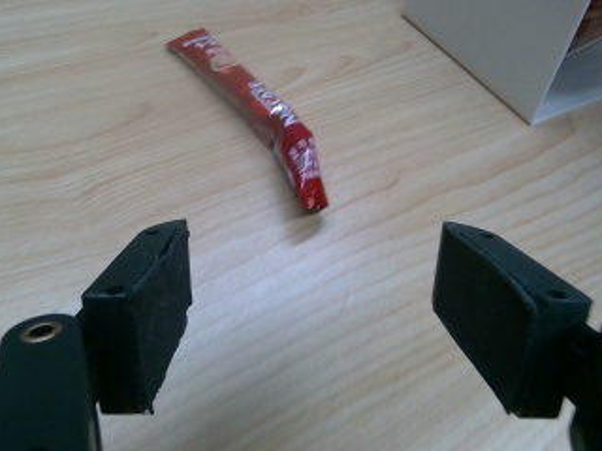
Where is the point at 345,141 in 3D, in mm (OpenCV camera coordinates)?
(22, -43, 212)

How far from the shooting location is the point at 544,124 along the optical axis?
0.25m

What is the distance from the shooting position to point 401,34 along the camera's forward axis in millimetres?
282

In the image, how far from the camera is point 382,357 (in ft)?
0.49

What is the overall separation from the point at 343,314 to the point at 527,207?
0.378ft

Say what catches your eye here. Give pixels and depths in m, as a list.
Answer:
- curved red sachet (264, 117): 0.189 m

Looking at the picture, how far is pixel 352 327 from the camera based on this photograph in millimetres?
155

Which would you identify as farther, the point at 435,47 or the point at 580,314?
the point at 435,47

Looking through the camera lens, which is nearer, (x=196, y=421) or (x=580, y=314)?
(x=580, y=314)

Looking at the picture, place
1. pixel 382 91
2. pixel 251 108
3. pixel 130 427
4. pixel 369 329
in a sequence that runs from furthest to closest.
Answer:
pixel 382 91, pixel 251 108, pixel 369 329, pixel 130 427

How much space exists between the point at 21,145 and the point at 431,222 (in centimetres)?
19.1

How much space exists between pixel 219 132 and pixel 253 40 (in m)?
0.09

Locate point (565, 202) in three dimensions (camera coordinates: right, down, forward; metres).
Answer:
(0.132, -0.012, 0.214)

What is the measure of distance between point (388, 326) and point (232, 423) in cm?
6.7

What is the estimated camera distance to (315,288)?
0.16 metres

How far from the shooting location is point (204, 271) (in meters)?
0.16

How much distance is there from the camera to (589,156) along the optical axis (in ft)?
0.78

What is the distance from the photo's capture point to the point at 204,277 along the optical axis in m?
0.16
